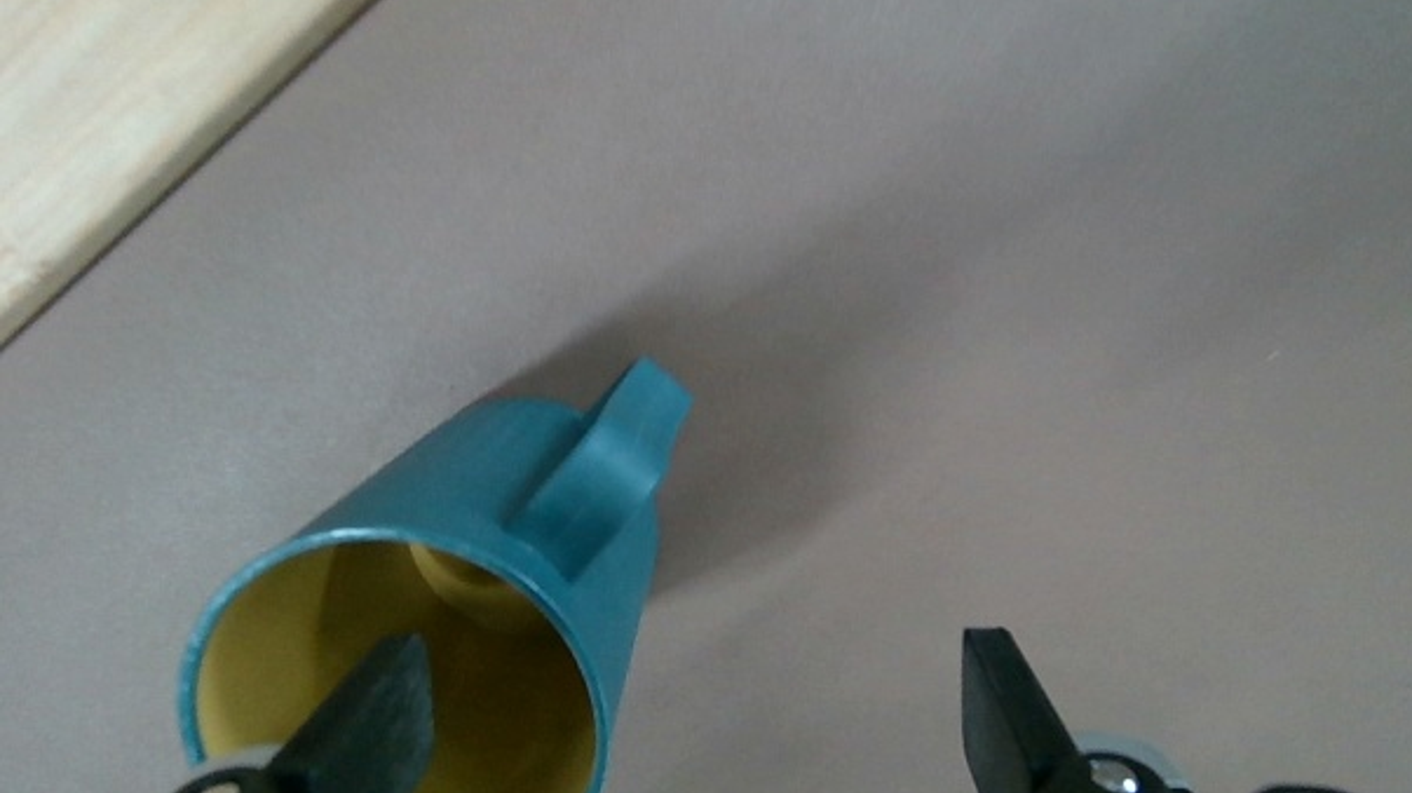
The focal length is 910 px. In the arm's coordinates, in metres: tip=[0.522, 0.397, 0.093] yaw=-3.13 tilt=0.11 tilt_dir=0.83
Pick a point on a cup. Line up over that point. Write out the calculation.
Cup: pixel (503, 540)
Spot straight below the gripper: (738, 465)
Error right in the image ≈ -0.035 m
Error up in the image ≈ 0.020 m (as if seen from straight overhead; perspective puts the point's pixel below the landing spot)
Image right, in the arm's axes = (cos(yaw), sin(yaw)) = (cos(-3.13), sin(-3.13)) = (-1.000, -0.012)
Image up, in the arm's axes = (-sin(yaw), cos(yaw)) = (0.012, -1.000)
Move = error right × image right + error up × image up = -0.035 × (-1.000, -0.012) + 0.020 × (0.012, -1.000) = (0.035, -0.020) m
Target = tip + move = (0.522, 0.397) + (0.035, -0.020) = (0.557, 0.377) m
Length of the move = √(0.035² + (-0.020)²) = 0.040 m
Lined up already (within 0.02 m)? 0.040 ≥ 0.02, so no
